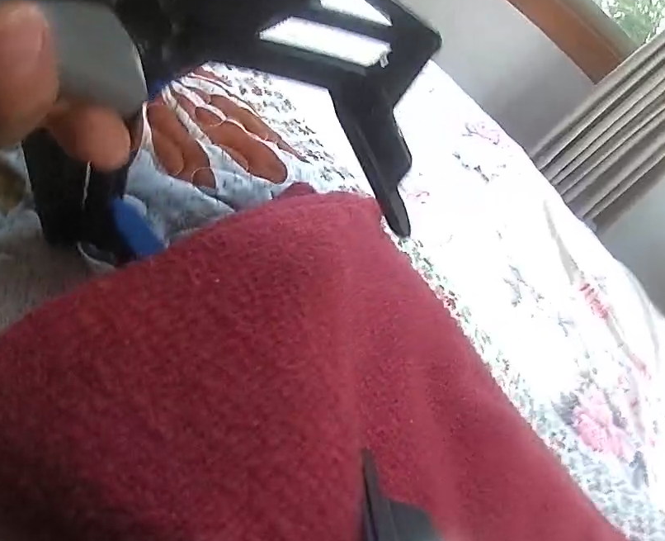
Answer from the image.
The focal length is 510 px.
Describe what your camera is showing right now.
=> A dark red fabric item lies on a bed with a white floral cover, with black gripper parts and a person's fingers in front and a curtain beside a window behind.
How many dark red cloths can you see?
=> There is one dark red cloth.
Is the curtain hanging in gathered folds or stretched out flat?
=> The curtain is hanging in gathered folds.
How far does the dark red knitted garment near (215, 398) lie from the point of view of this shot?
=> 0.095 m
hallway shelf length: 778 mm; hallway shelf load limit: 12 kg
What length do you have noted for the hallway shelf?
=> 778 mm
